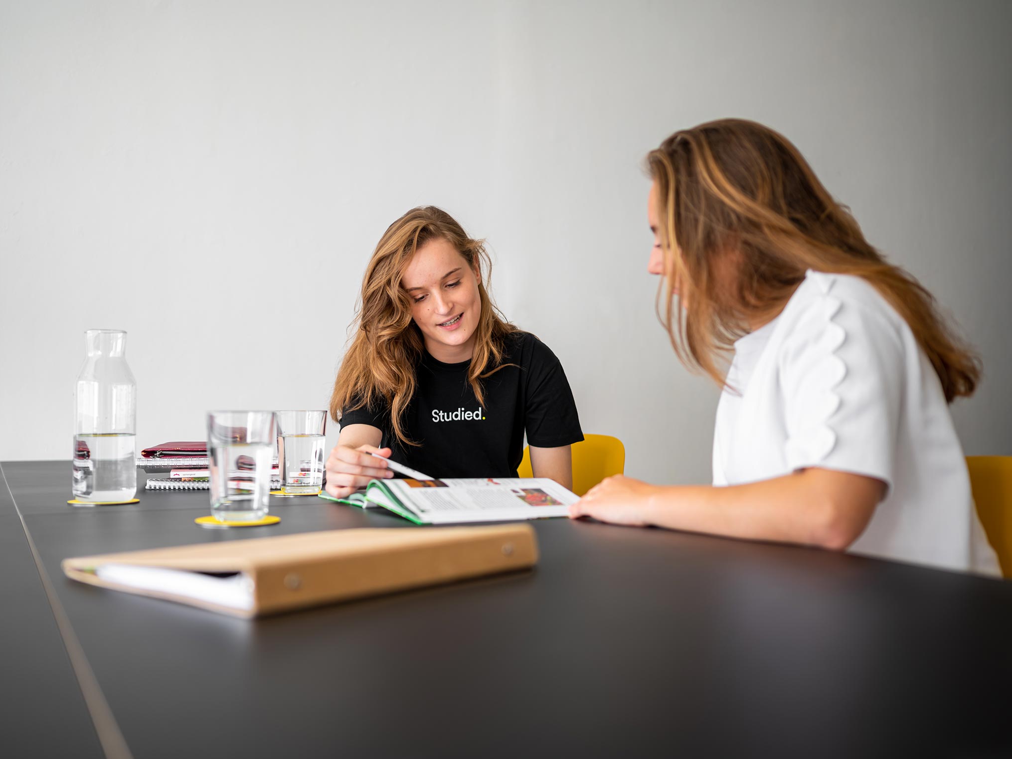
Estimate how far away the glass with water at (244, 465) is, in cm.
99.0
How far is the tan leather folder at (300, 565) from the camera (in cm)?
59.4
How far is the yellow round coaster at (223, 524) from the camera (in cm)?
100.3
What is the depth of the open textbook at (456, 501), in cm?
116.2
